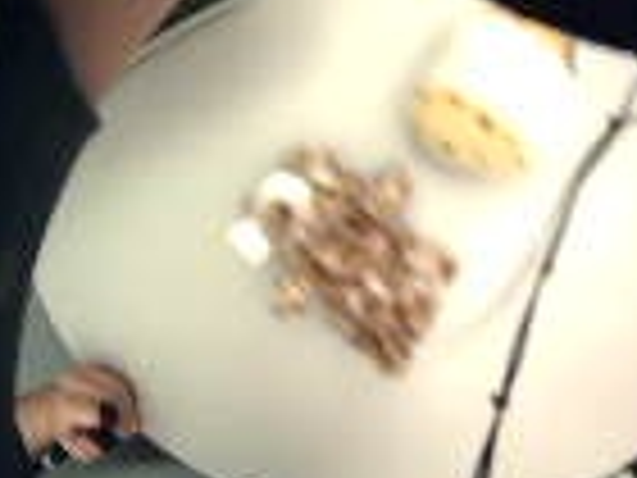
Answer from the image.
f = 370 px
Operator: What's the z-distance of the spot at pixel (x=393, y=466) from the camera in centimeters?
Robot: 32.1 cm
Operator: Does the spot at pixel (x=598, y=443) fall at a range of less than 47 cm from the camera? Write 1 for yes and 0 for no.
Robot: 1
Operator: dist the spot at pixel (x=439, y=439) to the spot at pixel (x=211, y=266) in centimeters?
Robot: 25.1 cm
